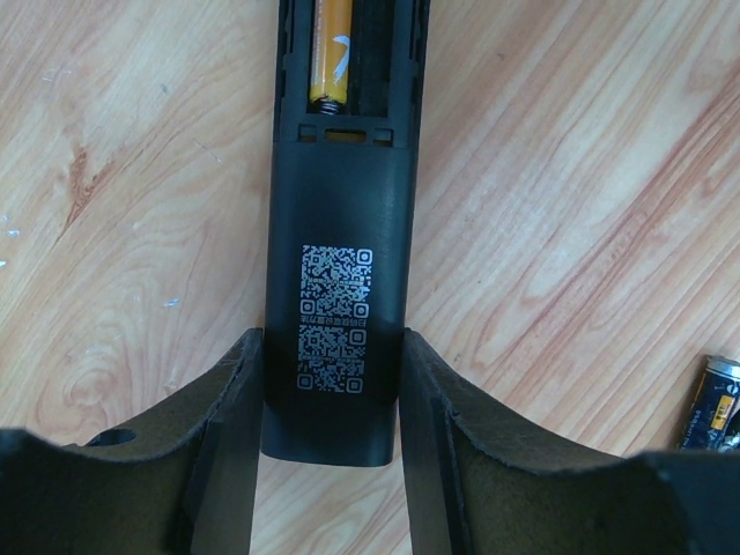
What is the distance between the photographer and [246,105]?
143mm

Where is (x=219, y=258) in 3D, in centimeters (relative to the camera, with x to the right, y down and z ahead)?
(-4.5, -0.6, 14.8)

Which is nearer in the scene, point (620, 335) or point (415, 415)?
point (415, 415)

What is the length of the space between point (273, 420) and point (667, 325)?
12.1cm

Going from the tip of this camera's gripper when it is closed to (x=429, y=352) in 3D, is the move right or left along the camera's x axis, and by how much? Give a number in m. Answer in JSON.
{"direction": "right", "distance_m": 0.026}

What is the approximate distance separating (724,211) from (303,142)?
125mm

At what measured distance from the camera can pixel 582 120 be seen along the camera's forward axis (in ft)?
0.484

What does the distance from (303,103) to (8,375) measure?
12.4 cm

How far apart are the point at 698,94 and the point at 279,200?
0.406 feet

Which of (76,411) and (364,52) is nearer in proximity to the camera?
(364,52)

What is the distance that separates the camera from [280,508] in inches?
6.23

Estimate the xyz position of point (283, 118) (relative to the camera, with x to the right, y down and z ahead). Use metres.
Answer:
(-0.023, -0.042, 0.130)

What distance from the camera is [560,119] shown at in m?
0.147

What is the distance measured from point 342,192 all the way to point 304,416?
0.062m

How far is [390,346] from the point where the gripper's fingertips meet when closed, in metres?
0.020

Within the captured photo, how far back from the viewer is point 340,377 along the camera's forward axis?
137mm

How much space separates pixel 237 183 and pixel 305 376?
2.34 inches

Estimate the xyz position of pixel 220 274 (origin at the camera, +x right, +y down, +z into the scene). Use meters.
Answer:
(-0.045, -0.001, 0.148)

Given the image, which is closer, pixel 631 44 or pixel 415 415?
pixel 415 415

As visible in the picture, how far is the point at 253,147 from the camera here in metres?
0.144

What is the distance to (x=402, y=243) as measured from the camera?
135 millimetres

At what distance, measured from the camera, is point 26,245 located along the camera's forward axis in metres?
0.144

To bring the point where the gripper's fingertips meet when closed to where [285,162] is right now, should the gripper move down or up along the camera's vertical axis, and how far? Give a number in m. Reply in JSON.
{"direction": "up", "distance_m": 0.049}

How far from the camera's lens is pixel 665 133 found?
0.149 metres

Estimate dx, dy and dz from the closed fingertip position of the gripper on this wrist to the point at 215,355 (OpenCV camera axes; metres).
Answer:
(-0.037, 0.005, 0.002)
